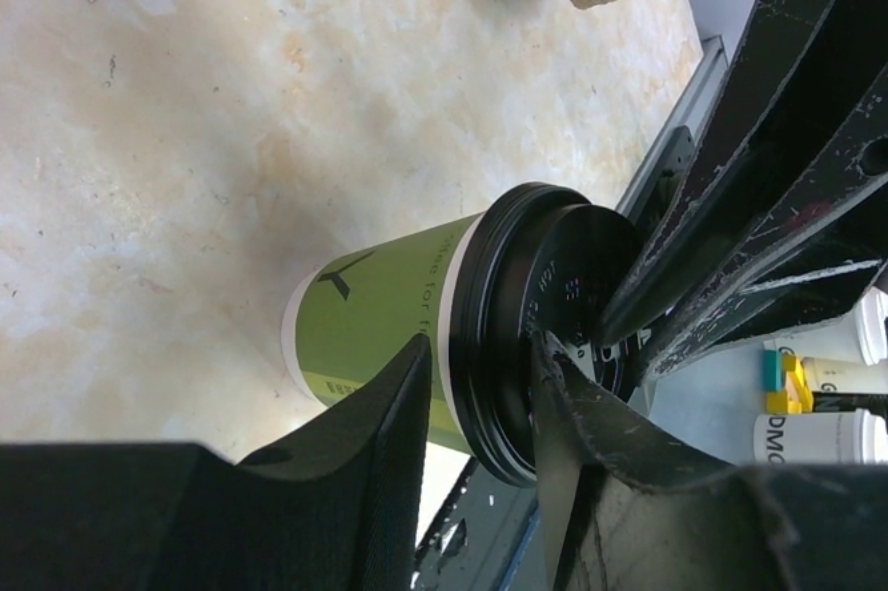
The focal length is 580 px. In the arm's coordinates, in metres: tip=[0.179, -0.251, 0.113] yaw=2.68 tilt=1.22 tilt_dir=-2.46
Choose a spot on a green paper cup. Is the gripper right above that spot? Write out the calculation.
Green paper cup: at (510, 272)
Spot straight below the gripper: (479, 346)
Error right in the picture ≈ 0.003 m
Error up in the picture ≈ 0.019 m
Picture right, in the arm's axes = (cos(yaw), sin(yaw)) = (cos(2.68), sin(2.68)) = (-0.895, 0.445)
Picture up, in the arm's axes = (-sin(yaw), cos(yaw)) = (-0.445, -0.895)
Move = error right × picture right + error up × picture up = 0.003 × (-0.895, 0.445) + 0.019 × (-0.445, -0.895) = (-0.011, -0.016) m
New position = tip + move = (0.179, -0.251) + (-0.011, -0.016) = (0.168, -0.267) m
Length of the move = √((-0.011)² + (-0.016)²) = 0.019 m
Lined up (within 0.02 m)? 0.019 < 0.02, so yes
